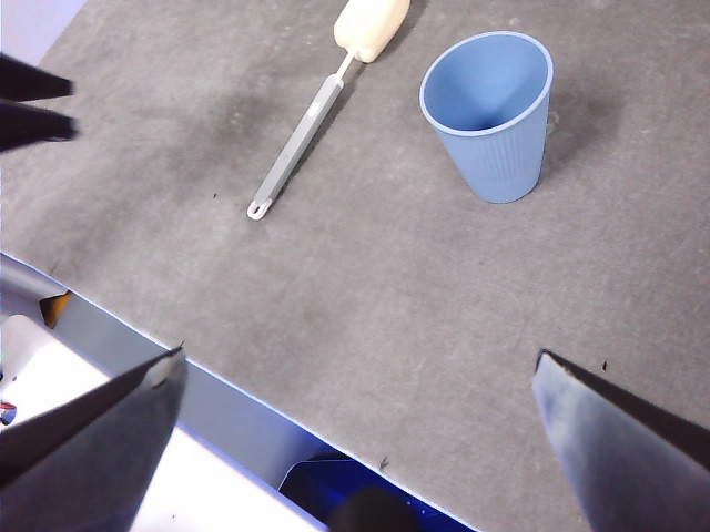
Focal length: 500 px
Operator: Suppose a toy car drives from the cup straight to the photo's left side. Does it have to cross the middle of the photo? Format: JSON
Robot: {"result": "yes"}
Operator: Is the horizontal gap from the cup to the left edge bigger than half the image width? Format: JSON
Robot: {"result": "yes"}
